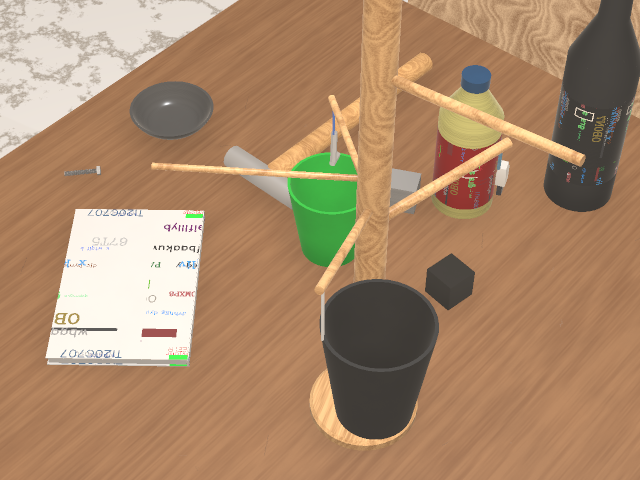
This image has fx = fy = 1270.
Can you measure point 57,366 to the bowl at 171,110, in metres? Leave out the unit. 0.39
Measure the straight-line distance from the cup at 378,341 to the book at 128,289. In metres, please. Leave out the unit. 0.36
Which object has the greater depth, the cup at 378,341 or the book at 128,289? book
